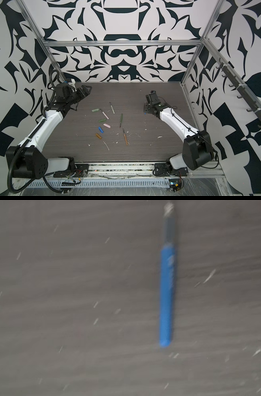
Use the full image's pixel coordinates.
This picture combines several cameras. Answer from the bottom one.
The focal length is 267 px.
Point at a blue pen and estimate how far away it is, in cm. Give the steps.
Position in the image: (167, 286)
Edges: (165, 346), (170, 202)
Size in pixels = √((170 − 165)² + (346 − 202)²) = 144 px
Actual size ≈ 12.7 cm
Depth = focal length × actual size / size in pixels = 267 × 12.7 / 144 = 23.5 cm
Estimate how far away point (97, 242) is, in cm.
25.9
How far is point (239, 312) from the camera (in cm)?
23.5
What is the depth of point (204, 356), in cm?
23.2
